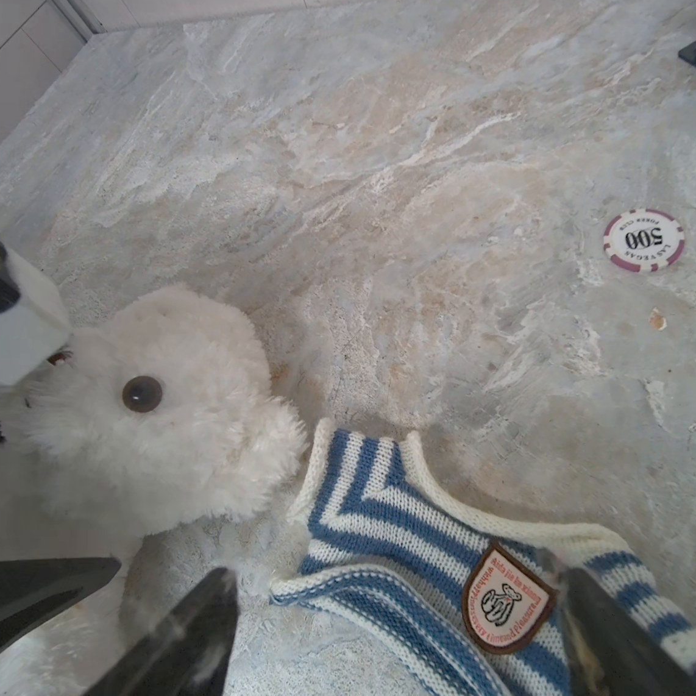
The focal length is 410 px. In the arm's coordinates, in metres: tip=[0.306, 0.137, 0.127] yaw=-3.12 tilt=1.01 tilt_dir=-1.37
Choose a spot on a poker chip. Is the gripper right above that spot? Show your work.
Poker chip: at (643, 234)
Going straight down, the gripper lands at: (451, 599)
Error right in the image ≈ 0.125 m
Error up in the image ≈ 0.168 m
Image right, in the arm's axes = (cos(yaw), sin(yaw)) = (cos(-3.12), sin(-3.12)) = (-1.000, -0.022)
Image up, in the arm's axes = (-sin(yaw), cos(yaw)) = (0.022, -1.000)
Move = error right · image right + error up · image up = 0.125 · (-1.000, -0.022) + 0.168 · (0.022, -1.000) = (-0.121, -0.171) m
Target = tip + move = (0.306, 0.137) + (-0.121, -0.171) = (0.185, -0.034) m
Length of the move = √((-0.121)² + (-0.171)²) = 0.209 m
Lined up (within 0.02 m)? 0.209 ≥ 0.02, so no
